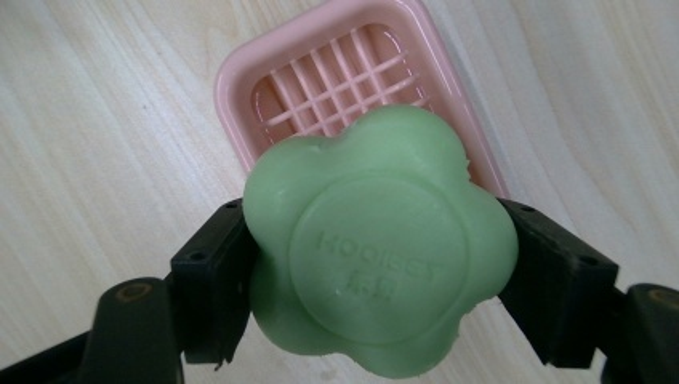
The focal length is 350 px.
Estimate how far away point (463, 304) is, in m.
0.071
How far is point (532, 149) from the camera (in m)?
0.156
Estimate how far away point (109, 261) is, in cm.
17.5
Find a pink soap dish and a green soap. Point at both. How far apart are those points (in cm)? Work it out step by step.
Pink soap dish: pixel (353, 60), depth ≈ 14.0 cm
Green soap: pixel (385, 237), depth ≈ 6.8 cm
Difference across the image ≈ 6.2 cm
Depth difference = 14.0 − 6.8 = 7.2 cm
Distance = √(difference across the image² + depth difference²) = √(6.2² + 7.2²) = 9.5 cm
